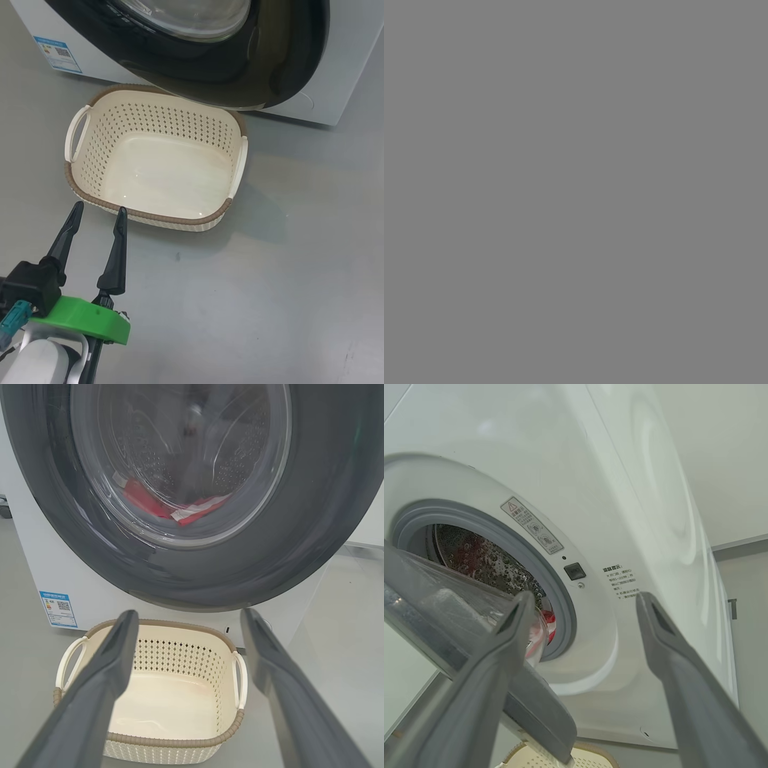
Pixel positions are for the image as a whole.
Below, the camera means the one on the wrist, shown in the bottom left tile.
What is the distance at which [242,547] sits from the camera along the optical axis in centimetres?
38.0

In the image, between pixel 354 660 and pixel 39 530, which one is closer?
pixel 39 530

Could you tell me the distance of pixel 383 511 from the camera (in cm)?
92.3

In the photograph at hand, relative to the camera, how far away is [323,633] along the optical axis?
669mm

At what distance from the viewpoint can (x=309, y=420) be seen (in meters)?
0.283

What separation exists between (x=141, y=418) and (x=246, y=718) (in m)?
0.523

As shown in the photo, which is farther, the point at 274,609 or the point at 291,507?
the point at 274,609

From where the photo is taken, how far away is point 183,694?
0.487 m

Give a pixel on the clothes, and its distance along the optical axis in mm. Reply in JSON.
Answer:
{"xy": [148, 502], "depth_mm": 413}

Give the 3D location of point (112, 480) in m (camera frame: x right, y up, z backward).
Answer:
(-0.119, 0.146, -0.386)

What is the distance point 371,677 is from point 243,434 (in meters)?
0.578

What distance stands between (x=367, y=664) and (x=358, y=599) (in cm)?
25.5

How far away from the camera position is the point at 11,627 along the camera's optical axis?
1.833 feet

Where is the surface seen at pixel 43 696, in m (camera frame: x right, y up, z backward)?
(-0.265, -0.215, -0.457)

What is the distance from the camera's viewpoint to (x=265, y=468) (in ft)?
1.167

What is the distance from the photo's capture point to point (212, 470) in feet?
1.315

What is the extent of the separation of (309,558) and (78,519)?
32.1 centimetres

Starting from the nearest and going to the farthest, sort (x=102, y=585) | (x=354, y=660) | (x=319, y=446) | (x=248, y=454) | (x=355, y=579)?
1. (x=319, y=446)
2. (x=248, y=454)
3. (x=102, y=585)
4. (x=354, y=660)
5. (x=355, y=579)
